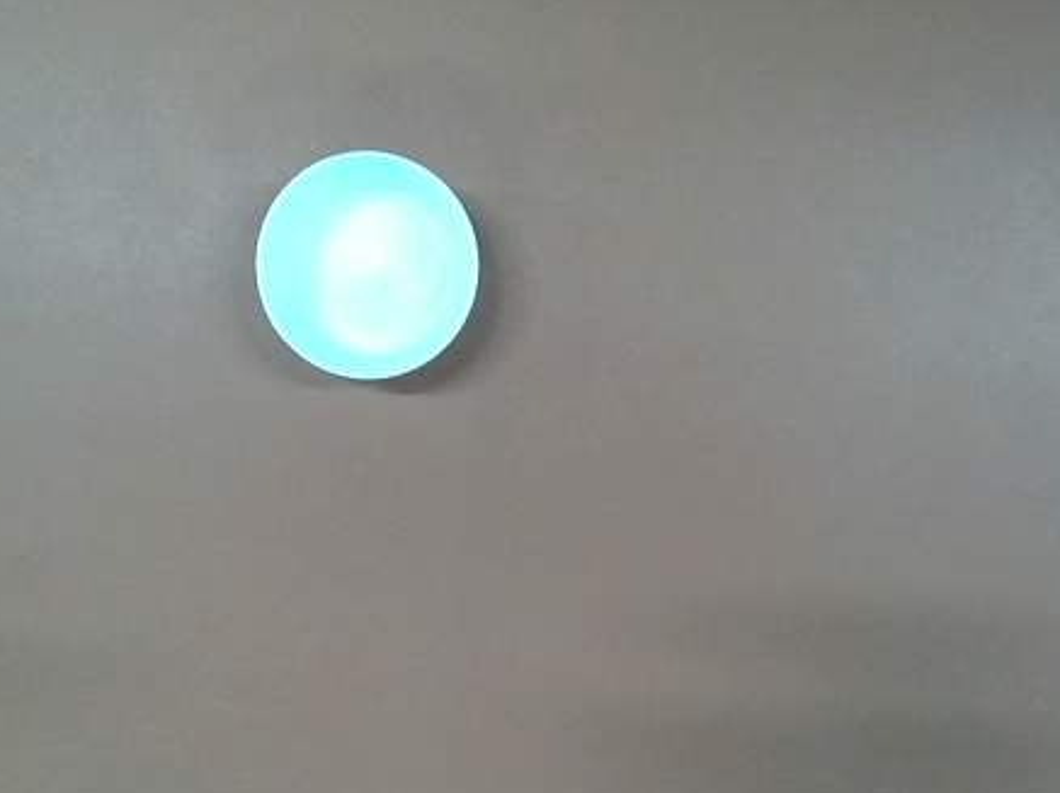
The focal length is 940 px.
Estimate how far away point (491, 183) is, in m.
0.536
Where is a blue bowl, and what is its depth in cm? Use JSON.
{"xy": [365, 253], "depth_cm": 53.7}
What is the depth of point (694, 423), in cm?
55.1
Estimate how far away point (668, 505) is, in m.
0.558
